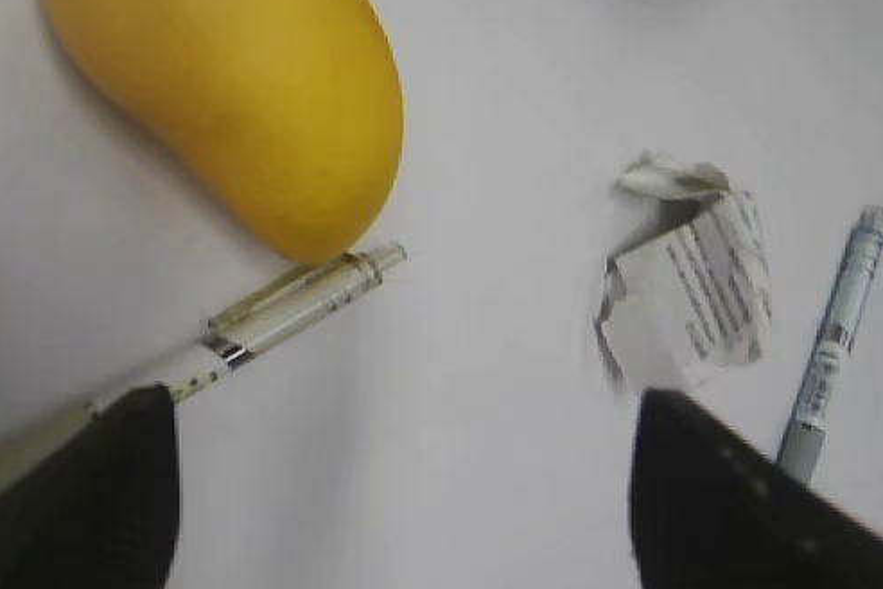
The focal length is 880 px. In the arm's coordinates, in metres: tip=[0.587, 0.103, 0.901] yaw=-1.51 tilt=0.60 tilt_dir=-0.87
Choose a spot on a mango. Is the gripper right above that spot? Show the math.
Mango: pixel (214, 33)
Where the gripper would land: (165, 322)
Error right in the picture ≈ -0.003 m
Error up in the picture ≈ 0.067 m
Picture right, in the arm's axes = (cos(yaw), sin(yaw)) = (cos(-1.51), sin(-1.51)) = (0.061, -0.998)
Picture up, in the arm's axes = (-sin(yaw), cos(yaw)) = (0.998, 0.061)
Move = error right · picture right + error up · picture up = -0.003 · (0.061, -0.998) + 0.067 · (0.998, 0.061) = (0.067, 0.007) m
Target = tip + move = (0.587, 0.103) + (0.067, 0.007) = (0.654, 0.110) m
Distance to move = √(0.067² + 0.007²) = 0.067 m
Lined up (within 0.02 m)? 0.067 ≥ 0.02, so no
